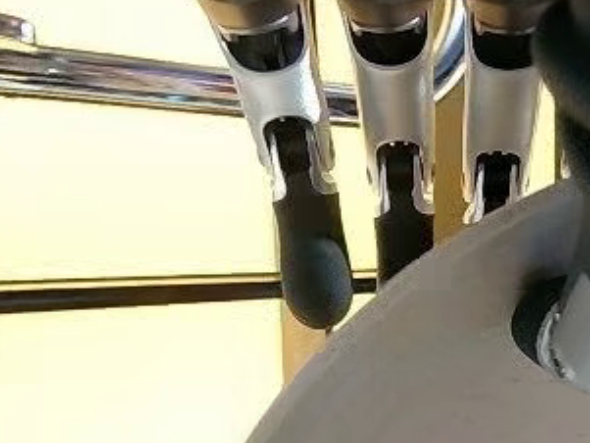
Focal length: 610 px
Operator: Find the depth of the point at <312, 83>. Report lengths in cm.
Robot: 13.9 cm
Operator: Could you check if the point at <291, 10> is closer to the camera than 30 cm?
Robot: Yes
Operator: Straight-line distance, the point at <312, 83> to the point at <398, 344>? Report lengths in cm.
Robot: 6.4 cm
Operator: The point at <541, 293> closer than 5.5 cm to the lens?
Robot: No
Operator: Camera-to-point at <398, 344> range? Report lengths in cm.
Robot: 9.9 cm
